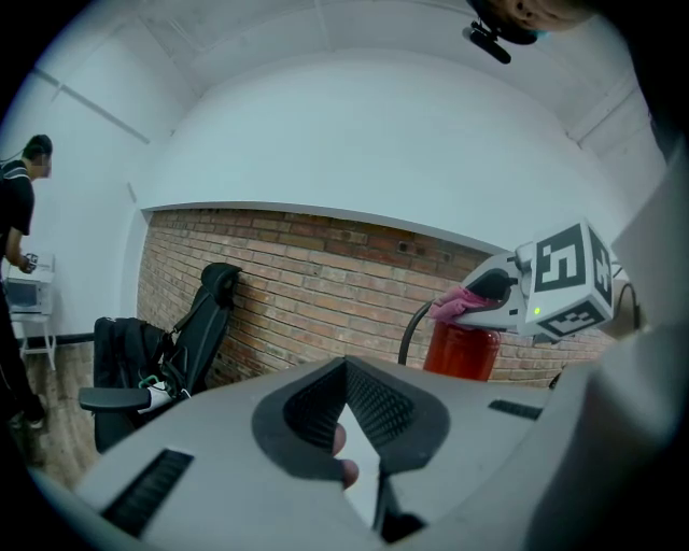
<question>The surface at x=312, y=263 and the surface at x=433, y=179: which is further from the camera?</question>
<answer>The surface at x=312, y=263</answer>
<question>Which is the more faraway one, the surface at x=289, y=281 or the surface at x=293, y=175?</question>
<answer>The surface at x=289, y=281</answer>
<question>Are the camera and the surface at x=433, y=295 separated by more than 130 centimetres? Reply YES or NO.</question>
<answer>NO</answer>
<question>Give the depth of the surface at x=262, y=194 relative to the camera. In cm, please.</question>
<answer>Approx. 61.0 centimetres</answer>
